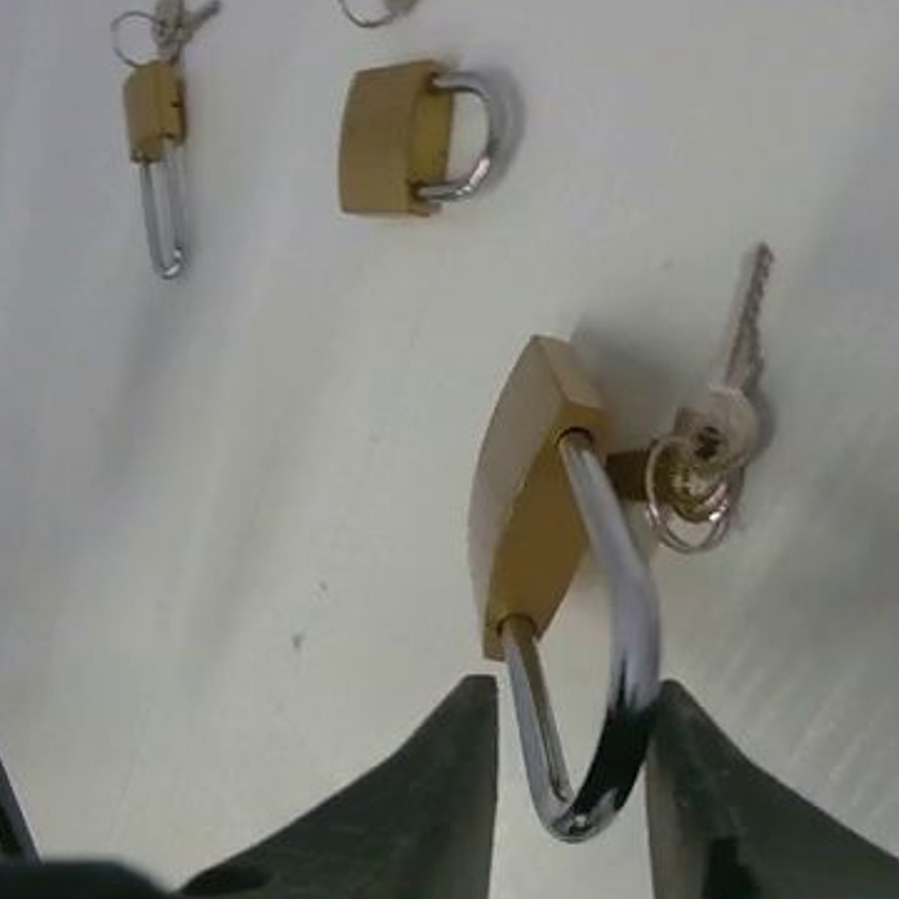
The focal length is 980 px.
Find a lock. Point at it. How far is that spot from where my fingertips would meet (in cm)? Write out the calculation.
Where the fingertips would meet: at (573, 700), depth: about 14.9 cm
Lock: at (400, 106), depth: about 24.4 cm
Forward = object depth - fingertip depth = 24.4 - 14.9 = 9.5 cm
Right of the fingertips: about -4.4 cm
Down from the fingertips: about -13.7 cm
Total distance = sqrt(forward^2 + right^2 + down^2) = sqrt(9.5^2 + (-4.4)^2 + (-13.7)^2) = 17.2 cm
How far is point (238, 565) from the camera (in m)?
0.34
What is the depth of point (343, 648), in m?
0.29
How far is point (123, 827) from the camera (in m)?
0.42
